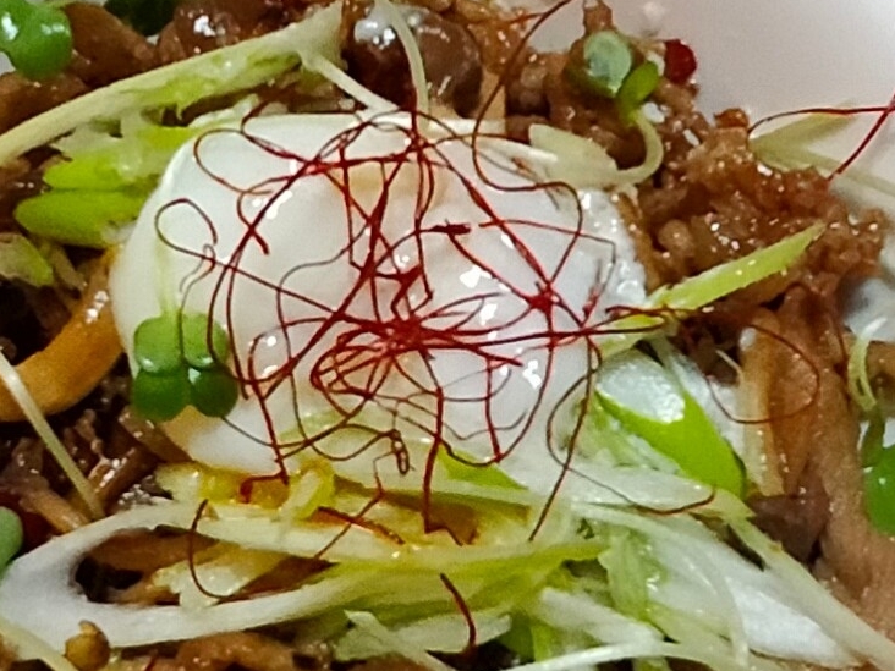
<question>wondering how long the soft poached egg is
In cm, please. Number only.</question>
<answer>6.1</answer>
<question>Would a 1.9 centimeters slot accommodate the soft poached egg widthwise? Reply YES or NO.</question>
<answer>NO.</answer>
